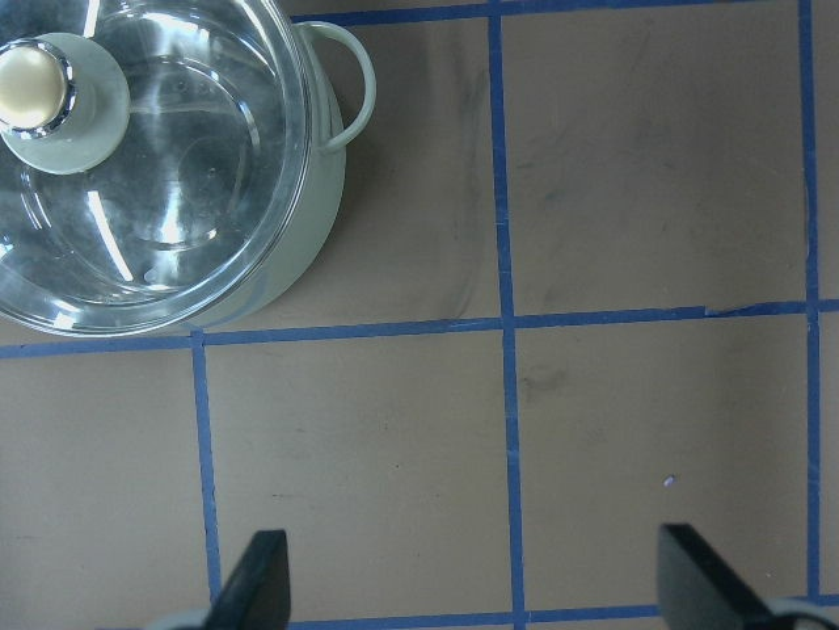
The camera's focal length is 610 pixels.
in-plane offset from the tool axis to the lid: 18 centimetres left, 16 centimetres up
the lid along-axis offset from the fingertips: 23 centimetres
